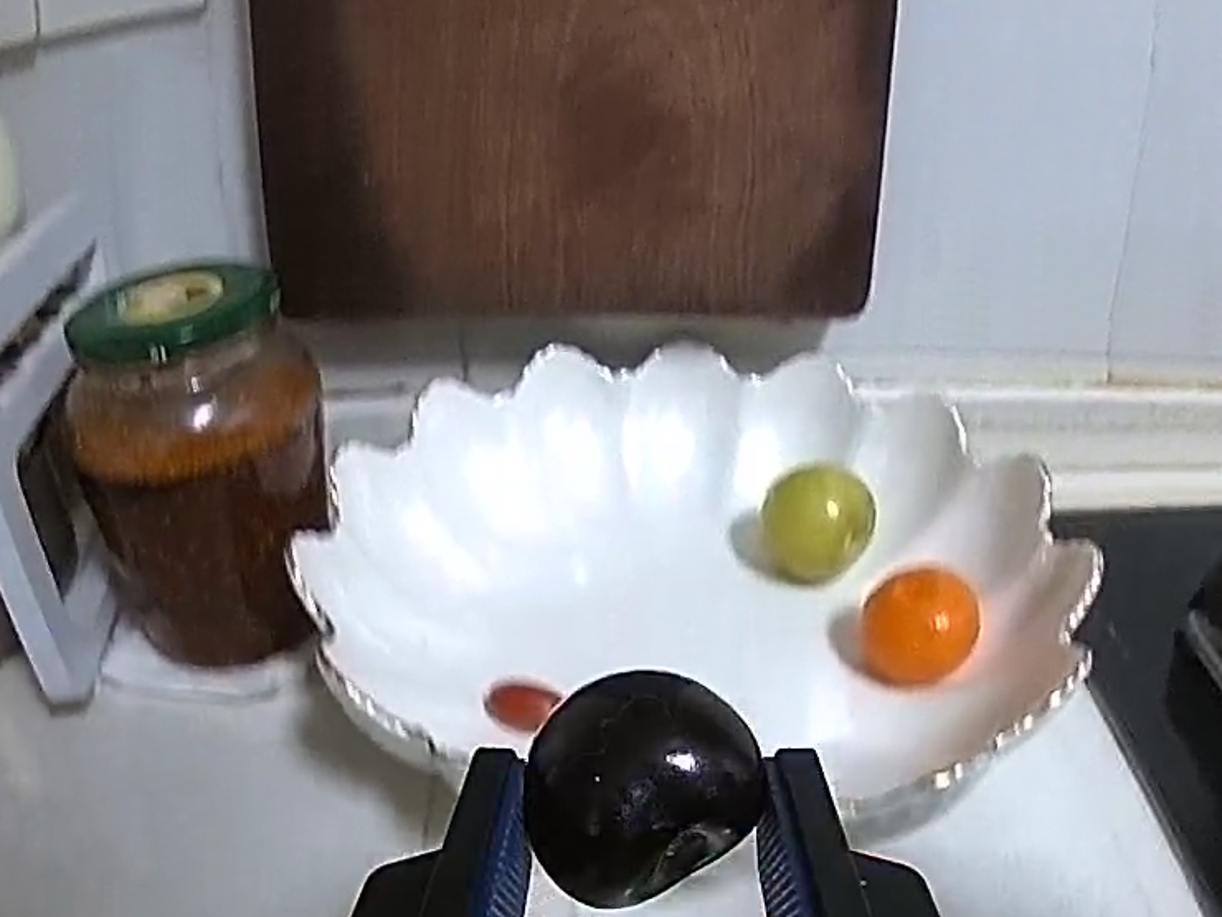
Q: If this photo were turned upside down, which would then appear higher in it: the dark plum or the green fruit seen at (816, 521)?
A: The dark plum
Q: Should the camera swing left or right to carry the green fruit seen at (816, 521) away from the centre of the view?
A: Left
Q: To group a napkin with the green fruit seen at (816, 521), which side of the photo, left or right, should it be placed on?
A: Right
